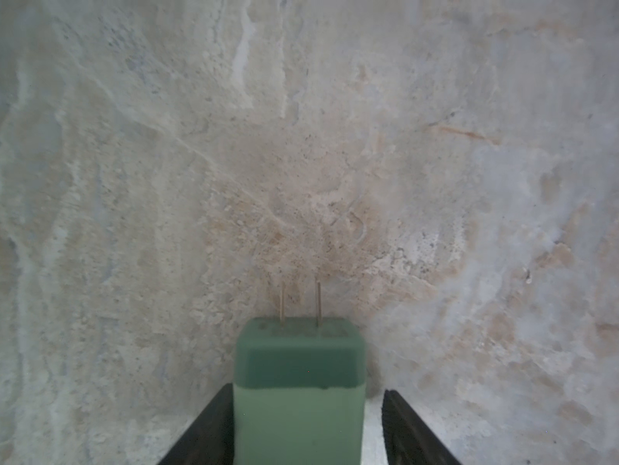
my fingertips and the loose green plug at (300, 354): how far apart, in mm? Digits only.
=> 27
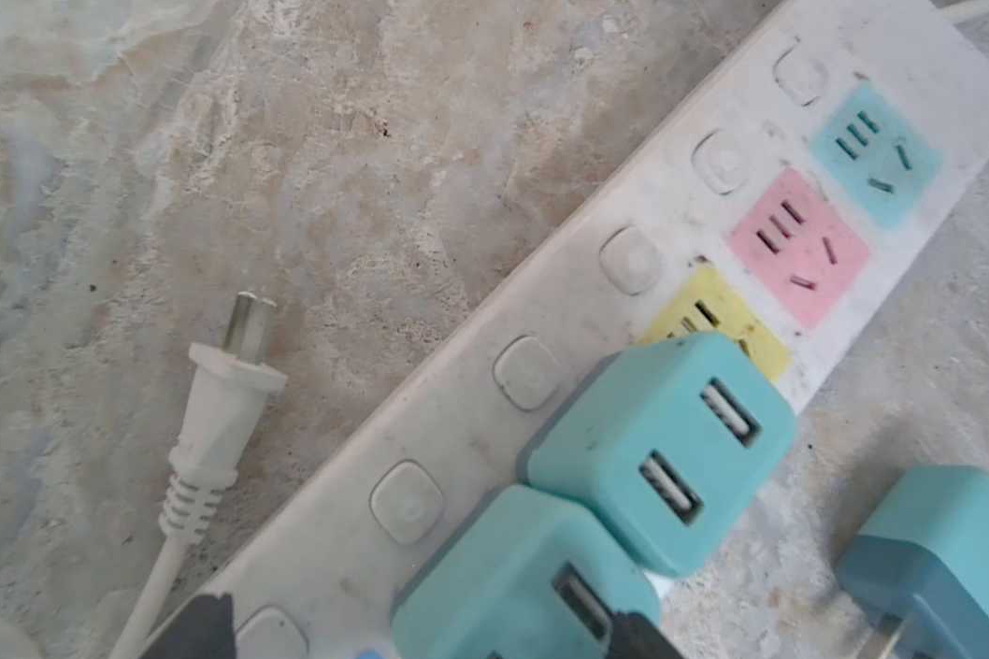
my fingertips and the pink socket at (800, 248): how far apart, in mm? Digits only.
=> 142
